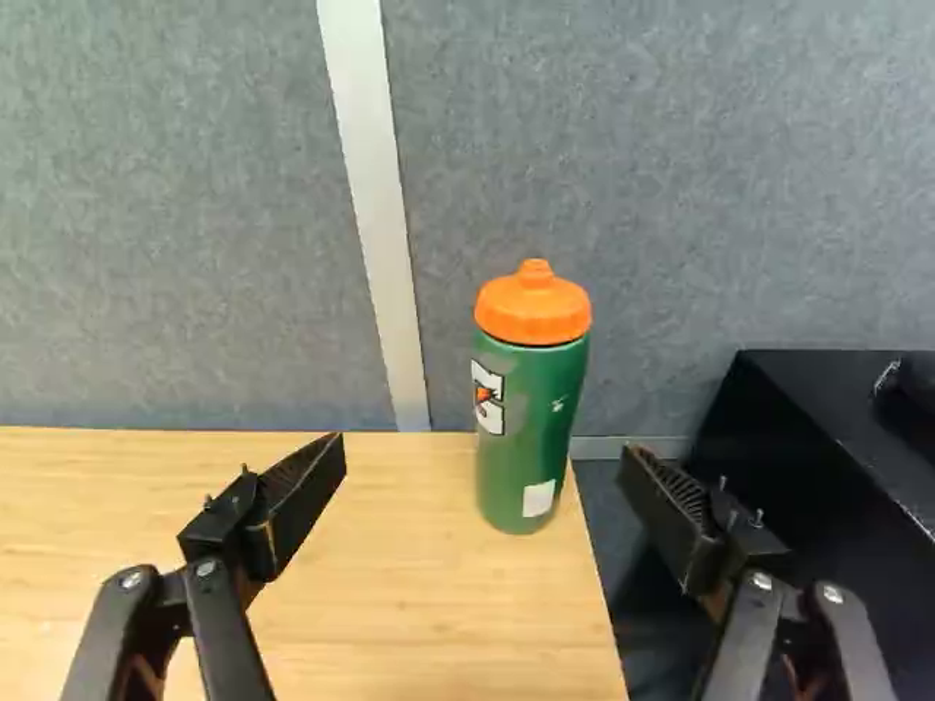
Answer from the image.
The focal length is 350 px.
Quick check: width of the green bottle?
6.8 centimetres
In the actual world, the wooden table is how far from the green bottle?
17.1 centimetres
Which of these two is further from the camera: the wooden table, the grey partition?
The grey partition
